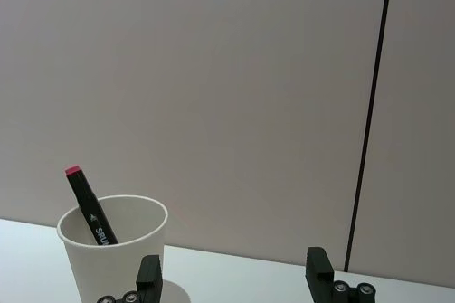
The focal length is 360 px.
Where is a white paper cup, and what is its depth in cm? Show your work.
Position in the image: (104, 269)
Endpoints: (75, 278), (163, 248)
Apparent size = sqrt((163 - 75)^2 + (278 - 248)^2) = 93 px
Actual size ≈ 7.4 cm
Distance from the camera = focal length * actual size / apparent size = 360 * 7.4 / 93 = 28.6 cm
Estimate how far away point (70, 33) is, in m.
0.404
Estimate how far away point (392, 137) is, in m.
0.352
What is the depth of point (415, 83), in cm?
33.0
